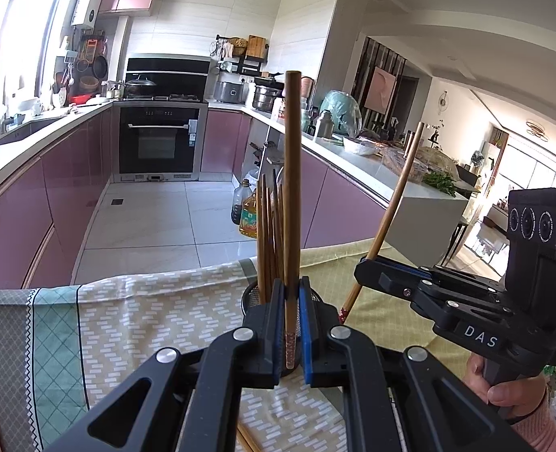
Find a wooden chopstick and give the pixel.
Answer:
(291, 186)

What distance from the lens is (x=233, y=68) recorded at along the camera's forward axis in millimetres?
2272

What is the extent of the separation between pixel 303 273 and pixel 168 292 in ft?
0.758

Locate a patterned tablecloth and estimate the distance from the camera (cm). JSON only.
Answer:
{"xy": [134, 323], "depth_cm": 26.5}

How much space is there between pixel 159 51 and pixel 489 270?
539.8 centimetres

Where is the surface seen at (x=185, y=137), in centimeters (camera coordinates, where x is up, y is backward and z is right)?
(79.9, -207.4, -85.6)

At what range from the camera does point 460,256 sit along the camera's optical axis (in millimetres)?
3079

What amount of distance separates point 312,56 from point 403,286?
198.0 cm

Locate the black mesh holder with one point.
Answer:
(250, 295)

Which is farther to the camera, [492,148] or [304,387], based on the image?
[492,148]

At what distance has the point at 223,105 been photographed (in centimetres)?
202.5

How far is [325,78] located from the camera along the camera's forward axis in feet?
5.194

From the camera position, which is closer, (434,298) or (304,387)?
(434,298)

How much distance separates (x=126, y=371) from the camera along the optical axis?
0.696 feet

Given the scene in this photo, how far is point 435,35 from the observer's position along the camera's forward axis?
164.7cm

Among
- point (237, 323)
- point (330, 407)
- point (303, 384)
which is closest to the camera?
point (330, 407)

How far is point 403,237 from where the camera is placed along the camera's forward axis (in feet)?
2.676

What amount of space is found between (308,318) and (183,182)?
7.966 ft

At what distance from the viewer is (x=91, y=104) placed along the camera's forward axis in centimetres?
138.3

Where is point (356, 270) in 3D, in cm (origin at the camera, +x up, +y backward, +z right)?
(-3.0, -16.1, 5.3)
